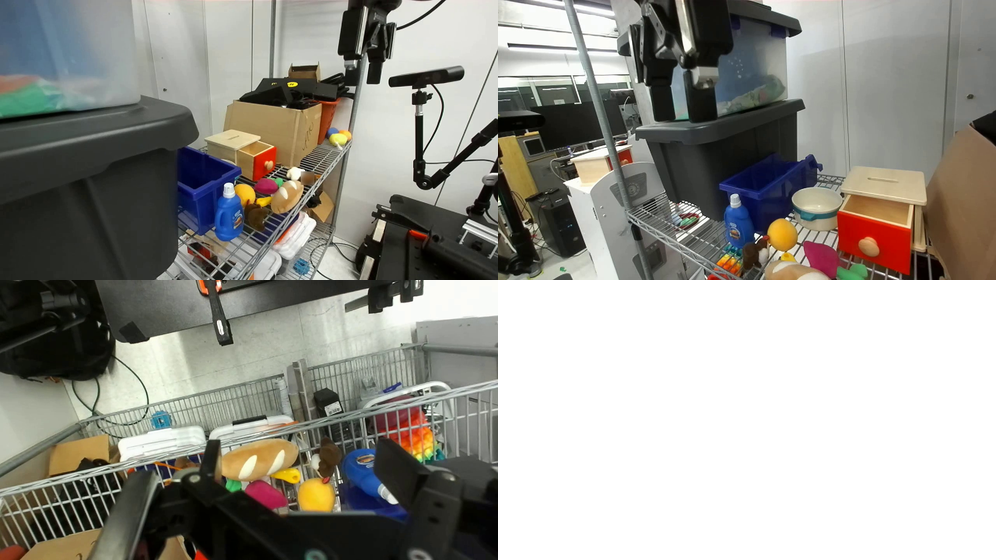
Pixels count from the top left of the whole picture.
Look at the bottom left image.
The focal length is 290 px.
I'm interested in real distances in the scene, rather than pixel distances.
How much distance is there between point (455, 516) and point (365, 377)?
1.12m

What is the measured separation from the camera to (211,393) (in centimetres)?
109.5

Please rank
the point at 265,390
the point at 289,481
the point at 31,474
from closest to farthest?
the point at 289,481, the point at 31,474, the point at 265,390

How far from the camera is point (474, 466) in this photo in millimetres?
491

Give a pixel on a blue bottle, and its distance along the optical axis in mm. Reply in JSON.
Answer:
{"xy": [362, 472], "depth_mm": 456}

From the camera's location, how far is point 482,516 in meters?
0.11

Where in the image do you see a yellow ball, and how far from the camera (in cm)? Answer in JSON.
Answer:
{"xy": [316, 495], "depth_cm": 48.7}

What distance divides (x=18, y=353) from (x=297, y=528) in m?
0.97

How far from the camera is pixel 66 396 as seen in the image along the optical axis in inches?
45.58

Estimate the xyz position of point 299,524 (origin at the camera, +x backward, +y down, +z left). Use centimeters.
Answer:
(-9.5, 3.5, -1.7)

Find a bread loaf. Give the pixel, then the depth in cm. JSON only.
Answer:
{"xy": [260, 459], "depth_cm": 46.3}

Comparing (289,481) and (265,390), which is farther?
(265,390)

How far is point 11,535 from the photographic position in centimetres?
58.3

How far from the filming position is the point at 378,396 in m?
0.99

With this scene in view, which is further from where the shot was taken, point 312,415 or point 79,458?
point 312,415

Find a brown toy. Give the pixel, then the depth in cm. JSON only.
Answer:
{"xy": [330, 457], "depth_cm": 47.8}

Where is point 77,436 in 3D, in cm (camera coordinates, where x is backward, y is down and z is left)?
(-107.9, 6.1, 64.7)

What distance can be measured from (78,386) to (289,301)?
1075 millimetres

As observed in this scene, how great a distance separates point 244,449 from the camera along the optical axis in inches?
18.80

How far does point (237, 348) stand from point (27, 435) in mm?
790

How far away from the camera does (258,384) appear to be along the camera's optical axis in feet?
3.69
